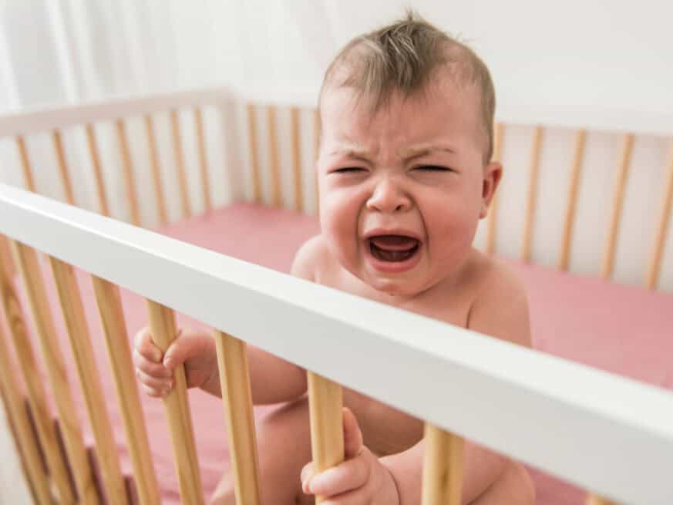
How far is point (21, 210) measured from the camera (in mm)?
589

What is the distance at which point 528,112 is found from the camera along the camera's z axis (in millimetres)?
1161

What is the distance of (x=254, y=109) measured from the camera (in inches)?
64.8

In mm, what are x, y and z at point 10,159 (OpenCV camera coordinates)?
(-724, -205, 1356)

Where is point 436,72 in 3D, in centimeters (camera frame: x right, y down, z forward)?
(8, -14, 50)

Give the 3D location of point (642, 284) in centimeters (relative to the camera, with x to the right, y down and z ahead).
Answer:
(57, 6, 119)

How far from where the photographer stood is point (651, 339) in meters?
0.98

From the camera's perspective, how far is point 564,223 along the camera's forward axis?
1218mm

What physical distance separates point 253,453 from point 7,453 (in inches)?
24.2

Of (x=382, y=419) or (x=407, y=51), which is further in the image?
(x=382, y=419)

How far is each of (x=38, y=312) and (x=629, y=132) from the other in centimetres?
95

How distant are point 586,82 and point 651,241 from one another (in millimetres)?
312

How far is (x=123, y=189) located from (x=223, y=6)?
1.67ft

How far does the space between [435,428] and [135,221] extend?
125 centimetres

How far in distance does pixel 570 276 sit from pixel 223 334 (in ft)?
3.02

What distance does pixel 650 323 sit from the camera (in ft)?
3.35

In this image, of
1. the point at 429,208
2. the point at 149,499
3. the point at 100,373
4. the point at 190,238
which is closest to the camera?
the point at 429,208

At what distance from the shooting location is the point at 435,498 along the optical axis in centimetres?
35

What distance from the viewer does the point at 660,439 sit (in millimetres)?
244

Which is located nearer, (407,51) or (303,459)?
(407,51)

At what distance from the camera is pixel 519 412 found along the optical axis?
0.93 feet

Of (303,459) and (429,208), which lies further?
(303,459)

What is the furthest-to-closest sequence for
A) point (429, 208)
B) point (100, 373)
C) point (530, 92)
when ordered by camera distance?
point (530, 92) → point (100, 373) → point (429, 208)
